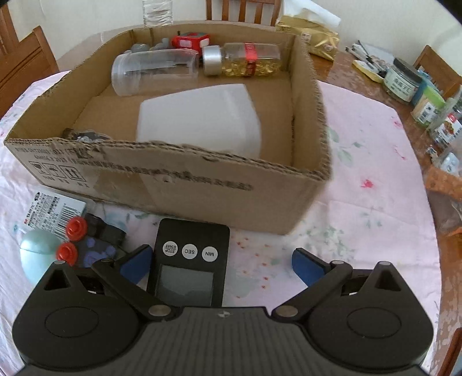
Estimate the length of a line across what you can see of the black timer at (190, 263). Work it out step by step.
Physical span ~ 4.6 cm
Opposite edges: (152, 259), (226, 268)
Span in the image = sqrt((226 - 152)**2 + (268 - 259)**2) = 75 px
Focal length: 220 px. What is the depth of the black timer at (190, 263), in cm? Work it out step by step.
Depth = focal length * physical span / span in the image = 220 * 4.6 / 75 = 13.5 cm
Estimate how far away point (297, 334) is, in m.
0.05
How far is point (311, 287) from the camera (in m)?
0.07
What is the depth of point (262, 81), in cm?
23.5
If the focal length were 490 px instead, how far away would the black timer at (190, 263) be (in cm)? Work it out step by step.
Depth = focal length * physical span / span in the image = 490 * 4.6 / 75 = 30.1 cm
